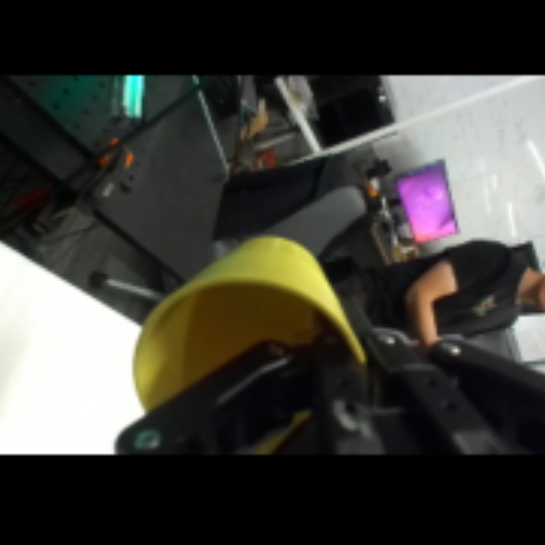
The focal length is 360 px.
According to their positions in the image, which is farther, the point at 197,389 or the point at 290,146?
the point at 290,146

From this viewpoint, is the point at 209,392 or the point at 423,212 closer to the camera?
the point at 209,392

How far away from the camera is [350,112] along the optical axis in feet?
7.43

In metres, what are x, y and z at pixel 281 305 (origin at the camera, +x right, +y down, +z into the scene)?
(0.005, 0.017, 0.191)

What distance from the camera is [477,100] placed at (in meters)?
2.55

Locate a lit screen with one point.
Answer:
[426, 203]

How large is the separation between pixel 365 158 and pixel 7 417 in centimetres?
279.7

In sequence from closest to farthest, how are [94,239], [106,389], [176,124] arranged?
[106,389] < [176,124] < [94,239]

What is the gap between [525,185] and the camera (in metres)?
2.87

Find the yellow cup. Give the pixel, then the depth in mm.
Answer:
(245, 326), 187 mm

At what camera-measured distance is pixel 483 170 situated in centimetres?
284.3

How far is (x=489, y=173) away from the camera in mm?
2848

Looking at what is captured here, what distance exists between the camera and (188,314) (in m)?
0.16

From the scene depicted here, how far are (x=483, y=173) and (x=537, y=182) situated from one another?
1.407ft

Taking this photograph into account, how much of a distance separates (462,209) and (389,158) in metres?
0.78

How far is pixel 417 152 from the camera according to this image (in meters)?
2.83

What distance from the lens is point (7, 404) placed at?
0.29 meters

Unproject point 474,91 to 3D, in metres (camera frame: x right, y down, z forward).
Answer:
(1.426, -1.281, 2.552)

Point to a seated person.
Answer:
(501,296)

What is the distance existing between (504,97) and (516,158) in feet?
1.57
